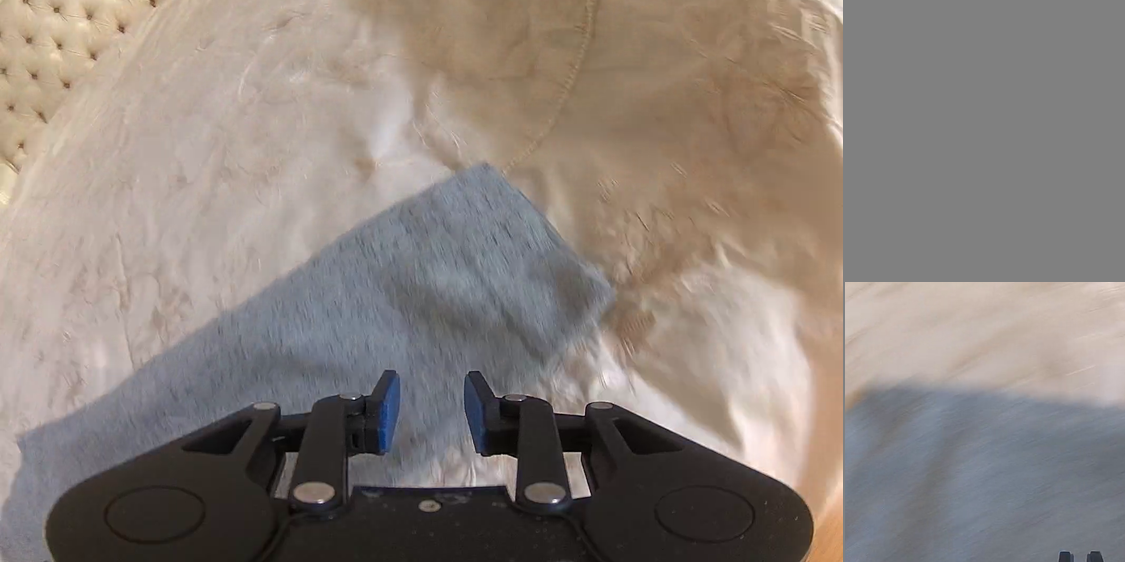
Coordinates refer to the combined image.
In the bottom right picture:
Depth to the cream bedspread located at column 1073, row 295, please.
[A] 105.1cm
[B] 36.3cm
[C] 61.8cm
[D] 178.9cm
B
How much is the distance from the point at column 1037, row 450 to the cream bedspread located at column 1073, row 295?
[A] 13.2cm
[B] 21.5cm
B
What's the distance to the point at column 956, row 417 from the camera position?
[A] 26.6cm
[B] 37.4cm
A
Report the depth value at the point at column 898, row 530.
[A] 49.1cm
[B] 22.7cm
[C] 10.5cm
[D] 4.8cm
B
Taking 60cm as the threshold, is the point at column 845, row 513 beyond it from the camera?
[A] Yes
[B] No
B
